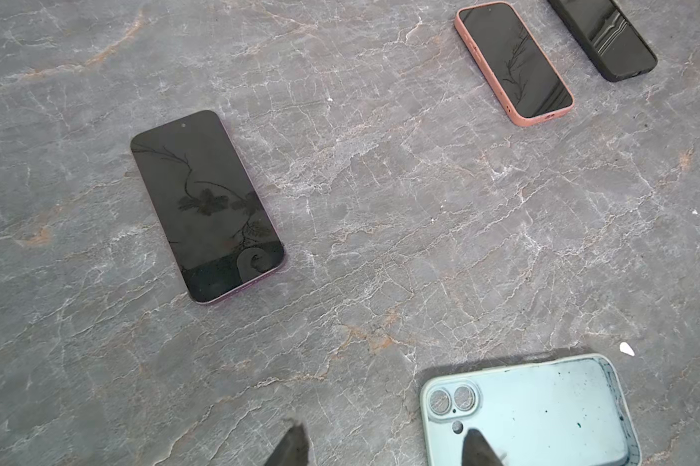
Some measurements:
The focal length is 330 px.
If the camera image were accidentally flipped horizontally once, which side of the gripper would the phone near 216,224 be on, right or left? -> right
Which side of the image, left or right, is nearer to the light blue case near 549,413? -> right
Turning the camera which way, right or left, would succeed in moving the light blue case near 549,413 toward the centre of the frame? -> right
